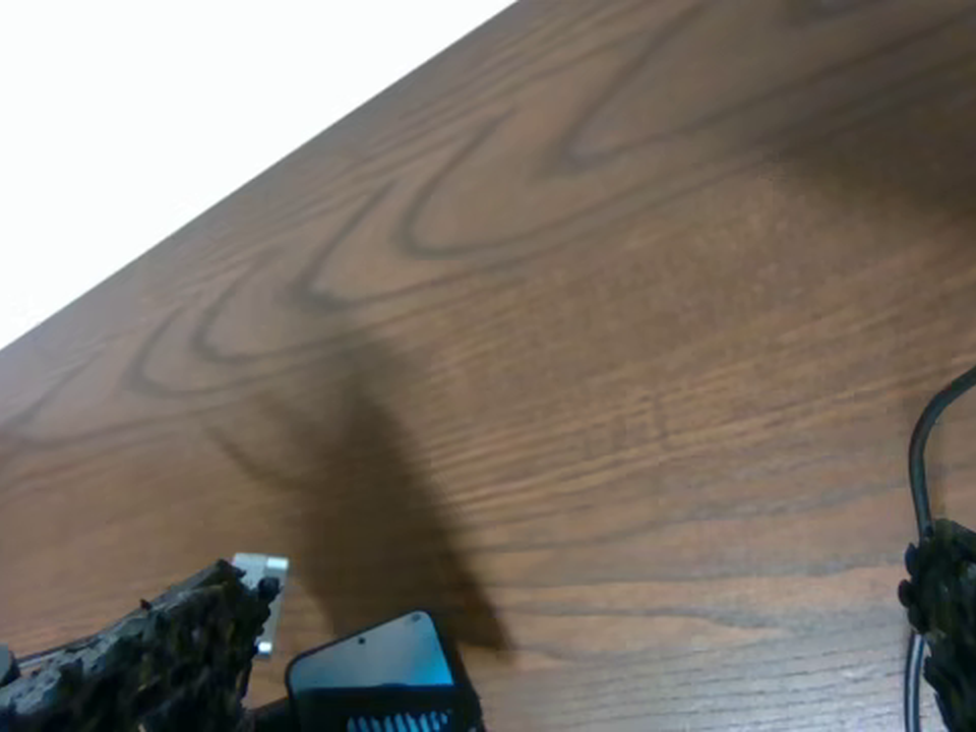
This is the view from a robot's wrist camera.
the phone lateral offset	Left: 3.2 inches
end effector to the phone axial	5.7 inches
